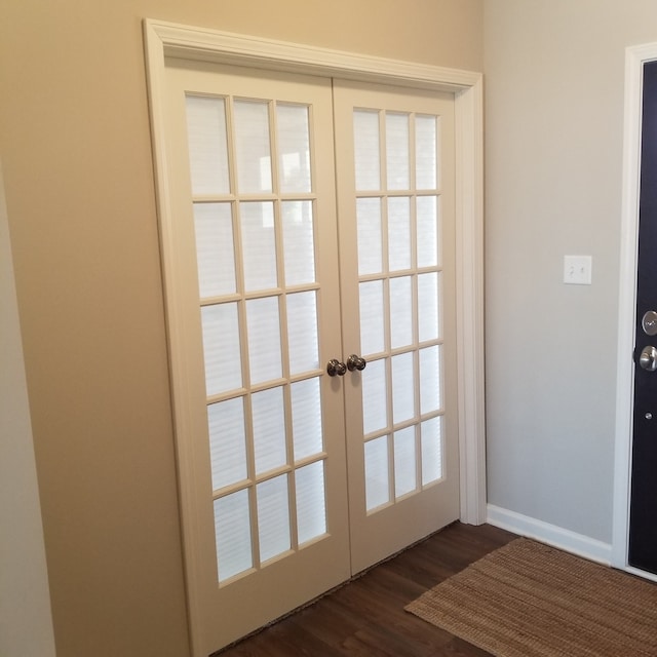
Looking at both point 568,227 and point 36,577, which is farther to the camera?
point 568,227

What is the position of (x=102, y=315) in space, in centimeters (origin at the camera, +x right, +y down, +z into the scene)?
(-63, -4, 197)

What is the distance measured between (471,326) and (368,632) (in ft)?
4.42

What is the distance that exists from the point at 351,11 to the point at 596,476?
2050 mm

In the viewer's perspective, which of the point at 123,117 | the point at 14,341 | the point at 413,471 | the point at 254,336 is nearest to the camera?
the point at 14,341

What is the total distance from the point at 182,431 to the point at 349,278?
0.88 meters

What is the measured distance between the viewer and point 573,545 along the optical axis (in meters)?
2.99

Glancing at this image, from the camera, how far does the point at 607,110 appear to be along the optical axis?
8.75ft

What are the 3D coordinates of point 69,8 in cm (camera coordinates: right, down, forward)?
(-67, -83, 182)

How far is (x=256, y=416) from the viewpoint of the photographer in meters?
2.46

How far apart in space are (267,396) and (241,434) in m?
0.16

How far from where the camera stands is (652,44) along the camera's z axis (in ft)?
8.22

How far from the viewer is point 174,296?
83.0 inches

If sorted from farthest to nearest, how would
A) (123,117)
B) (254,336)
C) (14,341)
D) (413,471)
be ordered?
(413,471) > (254,336) > (123,117) > (14,341)

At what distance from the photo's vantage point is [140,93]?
1.99 meters

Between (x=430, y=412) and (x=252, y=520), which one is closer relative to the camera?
(x=252, y=520)

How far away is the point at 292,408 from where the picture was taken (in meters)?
2.57

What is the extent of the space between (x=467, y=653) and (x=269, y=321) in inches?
51.5

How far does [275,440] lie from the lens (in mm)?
2527

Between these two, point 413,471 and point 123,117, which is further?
point 413,471

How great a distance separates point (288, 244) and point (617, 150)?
1.30 metres

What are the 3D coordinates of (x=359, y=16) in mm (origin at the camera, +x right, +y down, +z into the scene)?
(113, -1122, 2533)

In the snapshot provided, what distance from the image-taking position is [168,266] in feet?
6.85
